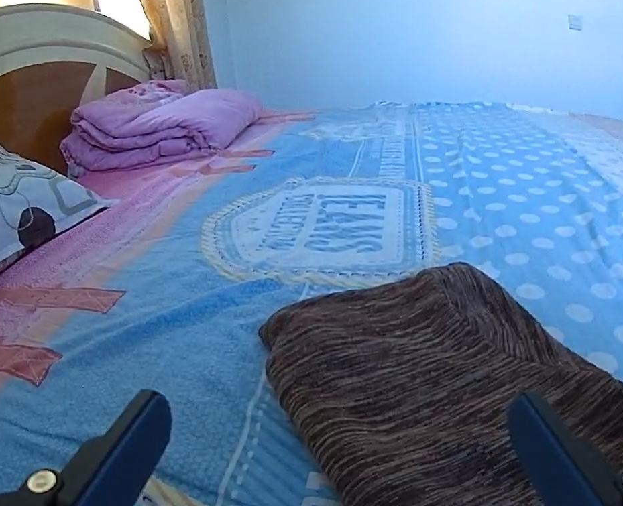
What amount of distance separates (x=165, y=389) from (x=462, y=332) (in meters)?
0.237

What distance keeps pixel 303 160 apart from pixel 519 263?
0.513 m

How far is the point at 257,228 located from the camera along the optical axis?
0.570 metres

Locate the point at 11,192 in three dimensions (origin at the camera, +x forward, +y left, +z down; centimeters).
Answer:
(53.6, 49.2, -10.7)

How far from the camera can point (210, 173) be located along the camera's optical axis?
81.4 cm

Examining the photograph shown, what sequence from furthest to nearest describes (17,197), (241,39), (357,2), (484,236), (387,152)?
1. (241,39)
2. (357,2)
3. (387,152)
4. (17,197)
5. (484,236)

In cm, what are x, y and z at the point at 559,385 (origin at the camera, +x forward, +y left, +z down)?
(22.6, -16.5, 8.7)

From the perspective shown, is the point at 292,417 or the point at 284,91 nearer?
the point at 292,417

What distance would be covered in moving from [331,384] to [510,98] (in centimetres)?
234.1

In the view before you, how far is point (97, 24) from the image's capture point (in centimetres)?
105.3

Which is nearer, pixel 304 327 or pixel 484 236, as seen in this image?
pixel 304 327

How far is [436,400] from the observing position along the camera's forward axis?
0.242 meters

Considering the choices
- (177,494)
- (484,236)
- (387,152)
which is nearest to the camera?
(177,494)

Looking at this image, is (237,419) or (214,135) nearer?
(237,419)

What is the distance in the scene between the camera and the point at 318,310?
0.318m

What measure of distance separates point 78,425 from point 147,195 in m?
0.541

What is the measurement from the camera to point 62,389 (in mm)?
298

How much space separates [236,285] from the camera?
43.0cm

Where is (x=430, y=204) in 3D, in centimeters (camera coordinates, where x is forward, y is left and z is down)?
(57.9, -17.3, -7.3)

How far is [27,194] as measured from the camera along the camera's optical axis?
1.863ft

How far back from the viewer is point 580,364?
234 mm

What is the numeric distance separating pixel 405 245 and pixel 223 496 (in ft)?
1.155

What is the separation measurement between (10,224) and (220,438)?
523 millimetres
